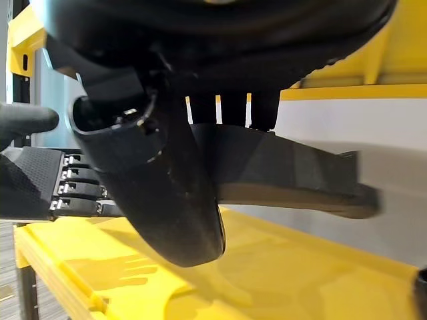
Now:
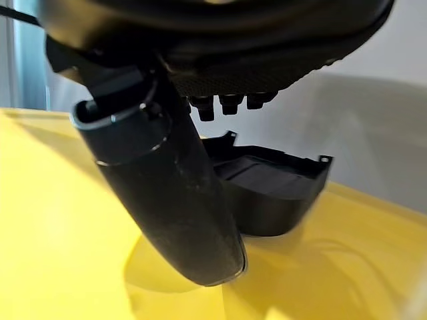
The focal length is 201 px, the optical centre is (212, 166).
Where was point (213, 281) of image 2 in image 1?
on the gripper
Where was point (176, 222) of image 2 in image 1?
on the gripper
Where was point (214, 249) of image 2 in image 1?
on the gripper
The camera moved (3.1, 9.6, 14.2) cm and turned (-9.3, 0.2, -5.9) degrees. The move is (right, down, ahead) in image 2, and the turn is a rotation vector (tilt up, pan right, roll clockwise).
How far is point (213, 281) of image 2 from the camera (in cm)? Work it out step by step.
Same point in image 1: it moves with the camera, so can't triangulate
Depth ~ 8.3 cm
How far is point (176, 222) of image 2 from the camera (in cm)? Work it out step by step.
Same point in image 1: it moves with the camera, so can't triangulate
Depth ~ 6.5 cm
